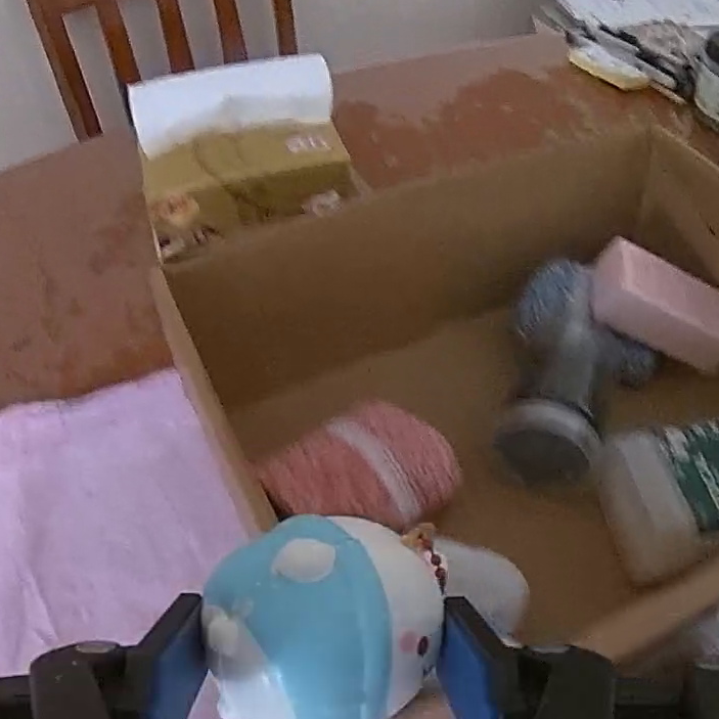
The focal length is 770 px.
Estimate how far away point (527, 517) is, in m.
0.35
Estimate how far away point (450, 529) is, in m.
0.35
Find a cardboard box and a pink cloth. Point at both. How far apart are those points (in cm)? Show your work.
Cardboard box: at (217, 185), depth ≈ 44.9 cm
Pink cloth: at (29, 531), depth ≈ 36.3 cm
Offset across the image ≈ 21.8 cm
Depth offset = 44.9 − 36.3 = 8.6 cm
Straight-line distance = √(offset across the image² + depth offset²) = √(21.8² + 8.6²) = 23.4 cm
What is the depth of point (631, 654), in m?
0.25
